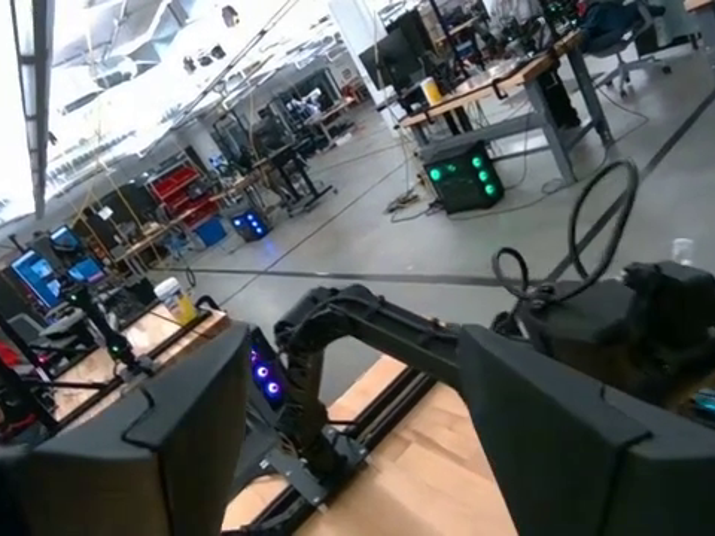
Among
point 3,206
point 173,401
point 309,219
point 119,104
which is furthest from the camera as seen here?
point 309,219

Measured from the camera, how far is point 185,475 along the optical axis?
0.065 metres

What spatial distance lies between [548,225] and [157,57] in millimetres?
4464

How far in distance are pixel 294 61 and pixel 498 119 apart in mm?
2937

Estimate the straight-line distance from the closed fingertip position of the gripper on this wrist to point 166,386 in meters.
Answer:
0.048

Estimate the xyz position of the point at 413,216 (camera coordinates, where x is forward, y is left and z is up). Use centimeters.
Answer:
(453.9, -50.7, 47.7)

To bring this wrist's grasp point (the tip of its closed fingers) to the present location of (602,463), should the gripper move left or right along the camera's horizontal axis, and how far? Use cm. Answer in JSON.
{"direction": "right", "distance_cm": 3.1}

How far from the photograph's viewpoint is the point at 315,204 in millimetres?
6584

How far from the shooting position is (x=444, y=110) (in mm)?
3544

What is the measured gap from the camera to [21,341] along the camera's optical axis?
7.983 ft

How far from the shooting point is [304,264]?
495.9 centimetres

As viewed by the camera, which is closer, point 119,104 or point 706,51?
point 706,51

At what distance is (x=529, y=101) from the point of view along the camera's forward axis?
11.746ft

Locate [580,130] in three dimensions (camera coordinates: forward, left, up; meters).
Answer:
(3.585, -1.584, 0.987)

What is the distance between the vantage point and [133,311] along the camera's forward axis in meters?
2.799

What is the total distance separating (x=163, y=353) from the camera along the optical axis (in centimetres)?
192.8

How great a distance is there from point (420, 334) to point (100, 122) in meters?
5.587

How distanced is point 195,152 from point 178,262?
4.541ft

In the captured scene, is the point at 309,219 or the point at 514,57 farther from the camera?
the point at 309,219

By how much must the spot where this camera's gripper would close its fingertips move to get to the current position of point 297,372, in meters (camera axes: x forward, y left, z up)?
(0.569, 0.087, -0.130)

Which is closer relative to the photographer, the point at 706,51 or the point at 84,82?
the point at 706,51

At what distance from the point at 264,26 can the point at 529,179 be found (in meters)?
3.524

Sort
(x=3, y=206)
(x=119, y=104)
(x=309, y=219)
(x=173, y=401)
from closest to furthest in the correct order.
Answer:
1. (x=173, y=401)
2. (x=3, y=206)
3. (x=119, y=104)
4. (x=309, y=219)

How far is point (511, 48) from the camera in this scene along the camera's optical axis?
360.8cm

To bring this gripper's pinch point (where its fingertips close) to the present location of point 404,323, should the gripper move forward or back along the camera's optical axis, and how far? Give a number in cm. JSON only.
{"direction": "forward", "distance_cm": 38.5}

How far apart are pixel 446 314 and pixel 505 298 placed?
341 mm

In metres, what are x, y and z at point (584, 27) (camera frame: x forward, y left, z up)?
(4.125, -1.867, 1.988)
